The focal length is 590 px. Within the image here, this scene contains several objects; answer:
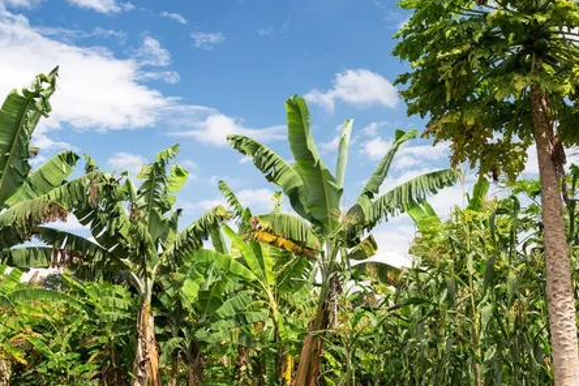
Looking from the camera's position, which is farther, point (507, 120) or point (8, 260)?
point (8, 260)

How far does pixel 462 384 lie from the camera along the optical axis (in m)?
4.82

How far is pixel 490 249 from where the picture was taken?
563 cm

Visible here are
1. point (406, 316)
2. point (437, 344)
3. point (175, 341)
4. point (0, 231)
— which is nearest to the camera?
point (437, 344)

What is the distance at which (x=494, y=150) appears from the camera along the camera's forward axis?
17.4 feet

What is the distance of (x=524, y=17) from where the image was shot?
440 centimetres

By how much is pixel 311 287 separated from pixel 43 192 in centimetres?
630

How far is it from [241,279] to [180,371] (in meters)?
5.39

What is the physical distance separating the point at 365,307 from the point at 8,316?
1362 centimetres

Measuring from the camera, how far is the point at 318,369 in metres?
11.9

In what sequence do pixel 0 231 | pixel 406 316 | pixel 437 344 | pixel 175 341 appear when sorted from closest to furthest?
pixel 437 344
pixel 406 316
pixel 0 231
pixel 175 341

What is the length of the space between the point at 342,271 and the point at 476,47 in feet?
10.1

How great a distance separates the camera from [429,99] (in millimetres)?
5092

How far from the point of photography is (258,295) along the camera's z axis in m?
14.4

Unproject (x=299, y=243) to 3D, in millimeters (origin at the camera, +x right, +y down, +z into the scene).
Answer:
(207, 1032, 12213)

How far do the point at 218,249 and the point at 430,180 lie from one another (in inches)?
287

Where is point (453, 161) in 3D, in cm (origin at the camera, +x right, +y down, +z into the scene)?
(148, -29, 528)

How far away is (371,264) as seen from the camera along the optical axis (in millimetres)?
12897

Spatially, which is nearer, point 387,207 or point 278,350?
point 387,207

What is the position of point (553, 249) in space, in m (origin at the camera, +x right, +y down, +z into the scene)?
(1.97, 0.42, 4.33)

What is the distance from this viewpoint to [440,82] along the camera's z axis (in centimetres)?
499

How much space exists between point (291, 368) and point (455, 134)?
10616 mm

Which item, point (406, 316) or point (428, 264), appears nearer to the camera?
point (428, 264)
